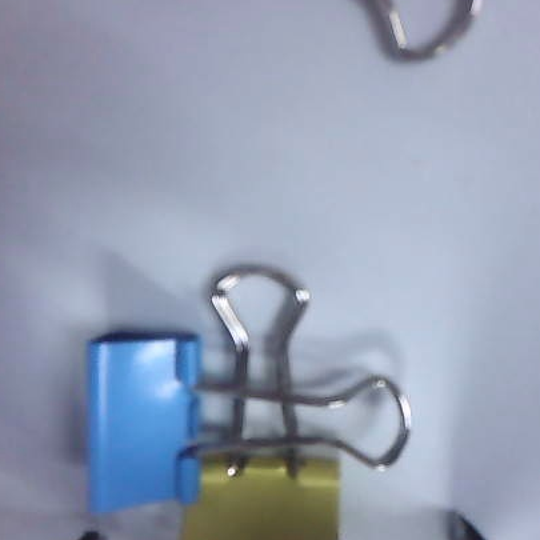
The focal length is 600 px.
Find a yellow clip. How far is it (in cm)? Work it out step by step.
Position in the image: (262, 518)
Opposite edges: (187, 510), (337, 514)
Span in pixels = √((337 - 187)² + (514 - 510)²) = 150 px
Physical span ≈ 2.4 cm
Depth = focal length × physical span / span in pixels = 600 × 2.4 / 150 = 9.6 cm
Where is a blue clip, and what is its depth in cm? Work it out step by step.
Position in the image: (143, 378)
Opposite edges: (144, 336), (144, 503)
Span in pixels = 503 - 336 = 167 px
Physical span ≈ 2.6 cm
Depth = focal length × physical span / span in pixels = 600 × 2.6 / 167 = 9.3 cm
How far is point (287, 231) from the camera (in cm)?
9.0
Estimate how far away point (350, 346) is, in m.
0.095
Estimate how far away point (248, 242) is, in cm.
9.1
